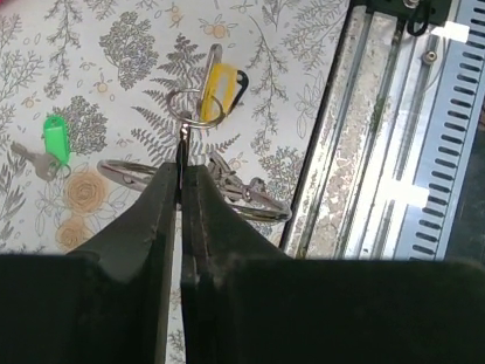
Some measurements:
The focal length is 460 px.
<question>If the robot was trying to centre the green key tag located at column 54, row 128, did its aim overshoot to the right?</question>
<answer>yes</answer>
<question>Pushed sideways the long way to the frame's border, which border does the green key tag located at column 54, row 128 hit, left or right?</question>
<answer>right</answer>
